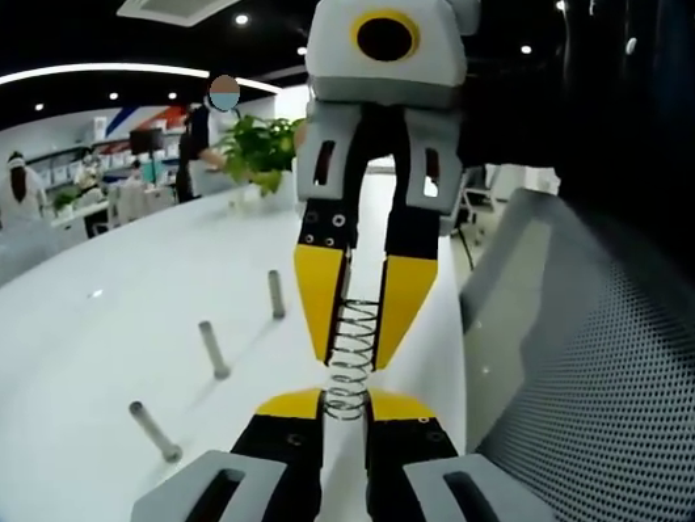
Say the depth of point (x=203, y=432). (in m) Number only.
0.164

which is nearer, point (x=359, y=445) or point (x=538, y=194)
point (x=359, y=445)

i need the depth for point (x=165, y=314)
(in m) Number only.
0.317

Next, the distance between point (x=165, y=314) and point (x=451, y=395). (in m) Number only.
0.356

